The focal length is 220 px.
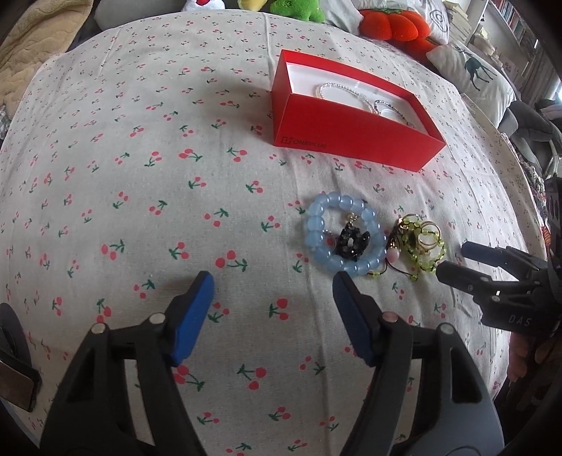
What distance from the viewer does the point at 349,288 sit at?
0.093m

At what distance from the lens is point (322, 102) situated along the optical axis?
0.137 metres

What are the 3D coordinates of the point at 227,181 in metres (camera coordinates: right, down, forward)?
(-0.031, -0.028, 0.148)

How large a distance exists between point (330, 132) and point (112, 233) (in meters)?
0.182

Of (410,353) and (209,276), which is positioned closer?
(410,353)

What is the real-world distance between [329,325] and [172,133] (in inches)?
7.29

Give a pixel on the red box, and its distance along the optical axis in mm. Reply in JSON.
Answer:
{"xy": [348, 140], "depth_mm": 173}

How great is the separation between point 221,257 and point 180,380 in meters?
0.079

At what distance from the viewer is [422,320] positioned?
0.413 ft

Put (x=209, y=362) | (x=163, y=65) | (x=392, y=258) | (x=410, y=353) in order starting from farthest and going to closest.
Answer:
(x=163, y=65) > (x=392, y=258) > (x=209, y=362) > (x=410, y=353)

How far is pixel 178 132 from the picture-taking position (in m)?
0.160

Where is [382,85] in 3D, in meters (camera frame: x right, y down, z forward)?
(0.132, -0.162, 0.196)

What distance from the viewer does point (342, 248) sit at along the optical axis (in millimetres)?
141

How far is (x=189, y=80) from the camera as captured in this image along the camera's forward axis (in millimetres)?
199

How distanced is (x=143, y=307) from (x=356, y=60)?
47.5cm

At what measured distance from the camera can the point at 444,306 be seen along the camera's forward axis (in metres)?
0.131

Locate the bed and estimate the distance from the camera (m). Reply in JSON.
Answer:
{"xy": [148, 147], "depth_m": 0.147}

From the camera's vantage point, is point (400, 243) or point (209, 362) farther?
point (400, 243)

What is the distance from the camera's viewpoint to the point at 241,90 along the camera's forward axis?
203 mm
